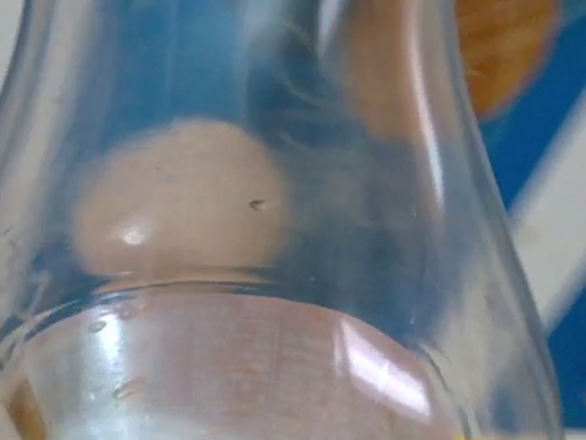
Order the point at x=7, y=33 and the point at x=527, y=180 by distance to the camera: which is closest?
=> point at x=7, y=33
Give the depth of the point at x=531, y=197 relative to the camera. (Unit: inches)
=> 24.0
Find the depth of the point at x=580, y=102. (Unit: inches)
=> 22.2
